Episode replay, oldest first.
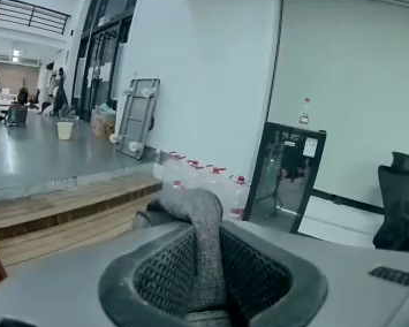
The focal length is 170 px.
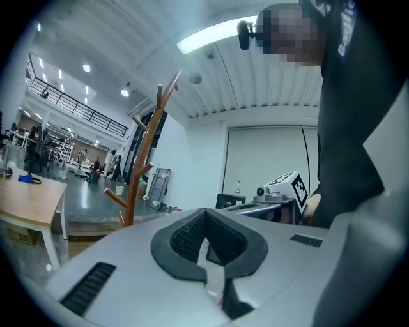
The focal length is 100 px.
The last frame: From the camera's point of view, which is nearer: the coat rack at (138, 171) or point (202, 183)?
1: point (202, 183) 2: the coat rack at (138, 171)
2
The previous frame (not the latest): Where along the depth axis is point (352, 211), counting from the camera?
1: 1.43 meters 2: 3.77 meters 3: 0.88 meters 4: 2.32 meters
1
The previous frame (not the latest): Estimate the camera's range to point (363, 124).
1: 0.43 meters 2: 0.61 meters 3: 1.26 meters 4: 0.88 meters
3
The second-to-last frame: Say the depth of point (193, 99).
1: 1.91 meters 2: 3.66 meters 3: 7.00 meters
1
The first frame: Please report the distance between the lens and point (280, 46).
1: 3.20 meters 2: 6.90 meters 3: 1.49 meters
3
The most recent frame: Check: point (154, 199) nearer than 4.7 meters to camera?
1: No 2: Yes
2
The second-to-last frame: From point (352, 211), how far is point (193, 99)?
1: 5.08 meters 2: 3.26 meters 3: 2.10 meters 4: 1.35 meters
3
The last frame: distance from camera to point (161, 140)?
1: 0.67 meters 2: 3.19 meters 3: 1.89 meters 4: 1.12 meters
2
